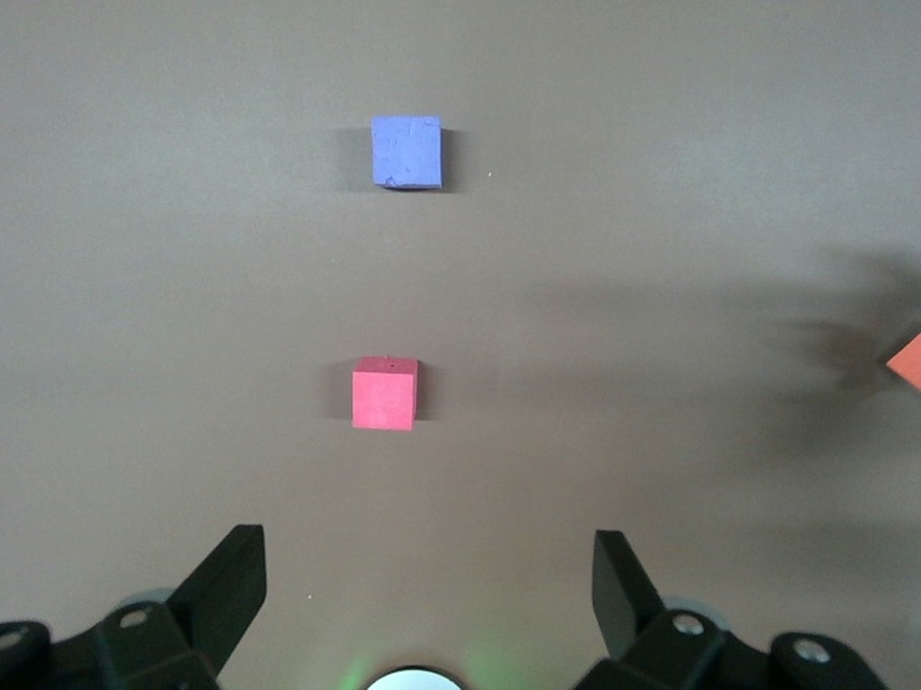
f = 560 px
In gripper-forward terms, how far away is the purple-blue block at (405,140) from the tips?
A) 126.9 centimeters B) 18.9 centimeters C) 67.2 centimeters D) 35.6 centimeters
D) 35.6 centimeters
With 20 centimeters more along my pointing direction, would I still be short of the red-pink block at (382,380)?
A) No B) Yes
B) Yes
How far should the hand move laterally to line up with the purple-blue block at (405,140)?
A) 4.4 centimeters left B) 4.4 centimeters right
A) 4.4 centimeters left
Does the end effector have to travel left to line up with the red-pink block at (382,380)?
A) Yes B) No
A) Yes
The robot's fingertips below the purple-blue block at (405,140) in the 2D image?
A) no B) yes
B) yes
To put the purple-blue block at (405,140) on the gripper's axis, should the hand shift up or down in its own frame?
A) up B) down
A) up
